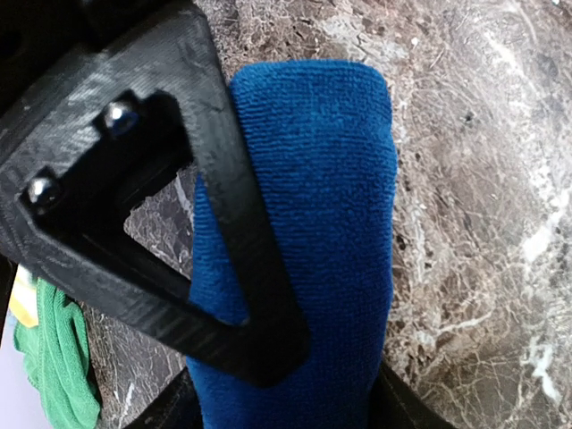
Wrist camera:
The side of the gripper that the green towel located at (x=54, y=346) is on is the left.
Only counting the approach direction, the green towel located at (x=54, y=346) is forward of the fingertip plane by 6.8 cm.
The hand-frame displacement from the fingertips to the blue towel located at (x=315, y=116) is 0.5 cm right, 8.1 cm up and 0.0 cm back.
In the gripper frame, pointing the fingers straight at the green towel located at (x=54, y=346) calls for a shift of 19.0 cm left and 9.1 cm down.
